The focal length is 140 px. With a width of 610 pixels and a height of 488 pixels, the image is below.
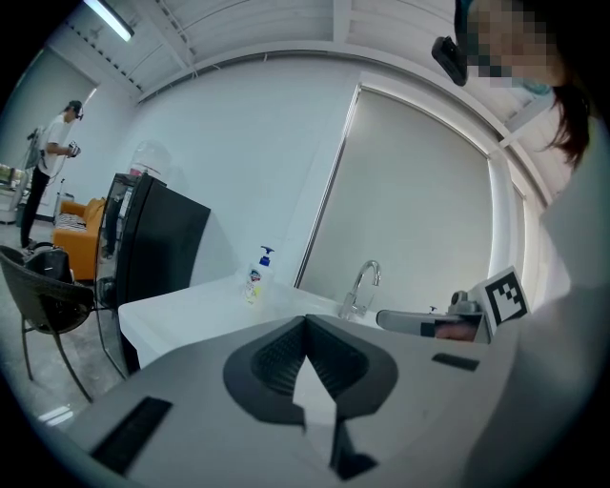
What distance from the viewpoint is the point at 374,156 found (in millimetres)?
826

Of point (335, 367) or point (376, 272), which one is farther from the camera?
point (376, 272)

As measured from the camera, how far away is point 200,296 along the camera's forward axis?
33.0 centimetres

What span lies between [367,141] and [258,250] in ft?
3.33

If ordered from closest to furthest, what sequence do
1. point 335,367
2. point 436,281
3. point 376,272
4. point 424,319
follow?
1. point 335,367
2. point 424,319
3. point 376,272
4. point 436,281

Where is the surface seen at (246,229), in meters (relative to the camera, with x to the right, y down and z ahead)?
(-0.280, -0.074, 0.657)

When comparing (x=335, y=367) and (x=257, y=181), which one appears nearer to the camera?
(x=335, y=367)

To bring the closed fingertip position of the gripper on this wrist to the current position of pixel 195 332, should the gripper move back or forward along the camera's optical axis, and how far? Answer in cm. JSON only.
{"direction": "forward", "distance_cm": 10.5}

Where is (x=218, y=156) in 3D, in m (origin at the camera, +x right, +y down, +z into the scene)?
(-0.517, -0.529, 0.710)

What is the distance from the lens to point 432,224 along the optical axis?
0.77 meters

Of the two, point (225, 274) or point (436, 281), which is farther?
point (436, 281)

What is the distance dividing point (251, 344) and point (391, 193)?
1008 mm

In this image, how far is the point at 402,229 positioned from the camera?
30.74 inches

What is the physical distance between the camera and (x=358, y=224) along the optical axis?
0.80 meters

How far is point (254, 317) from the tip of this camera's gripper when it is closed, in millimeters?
325

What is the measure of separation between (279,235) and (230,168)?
49.4 centimetres

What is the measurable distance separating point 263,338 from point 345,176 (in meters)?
0.93

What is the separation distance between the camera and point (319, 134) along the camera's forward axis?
0.67 m

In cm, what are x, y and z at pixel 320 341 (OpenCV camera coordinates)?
(1.0, 6.2, 8.1)

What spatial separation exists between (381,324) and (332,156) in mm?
749

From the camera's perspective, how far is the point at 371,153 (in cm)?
82.9

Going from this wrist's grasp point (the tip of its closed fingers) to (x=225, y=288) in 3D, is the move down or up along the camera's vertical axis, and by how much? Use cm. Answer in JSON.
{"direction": "down", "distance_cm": 9.7}

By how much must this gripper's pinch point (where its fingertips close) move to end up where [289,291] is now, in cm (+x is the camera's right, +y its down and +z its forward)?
(-7.5, 14.9, 49.4)

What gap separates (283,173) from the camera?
2.186 feet

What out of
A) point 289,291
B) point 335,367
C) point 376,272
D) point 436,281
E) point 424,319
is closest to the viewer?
point 335,367

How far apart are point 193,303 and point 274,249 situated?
397mm

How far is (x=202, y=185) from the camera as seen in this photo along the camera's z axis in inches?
27.56
